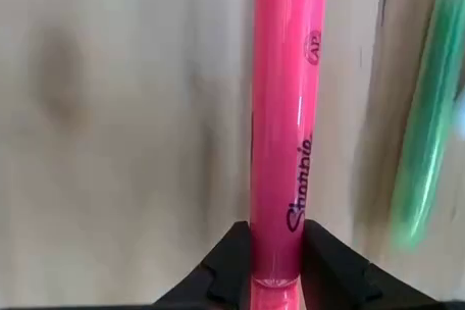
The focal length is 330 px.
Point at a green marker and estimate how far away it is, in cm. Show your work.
Pixel: (430, 112)
Edges: (410, 115), (452, 124)
Span in the image = √((452 - 410)² + (124 - 115)²) = 43 px
Physical span ≈ 1.4 cm
Depth = focal length × physical span / span in the image = 330 × 1.4 / 43 = 10.7 cm
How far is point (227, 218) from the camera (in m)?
0.12
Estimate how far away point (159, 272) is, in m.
0.12
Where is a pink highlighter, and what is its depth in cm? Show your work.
Pixel: (288, 12)
Edges: (251, 175), (308, 176)
Span in the image = √((308 - 251)² + (176 - 175)²) = 57 px
Physical span ≈ 1.5 cm
Depth = focal length × physical span / span in the image = 330 × 1.5 / 57 = 8.7 cm
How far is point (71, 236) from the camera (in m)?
0.12
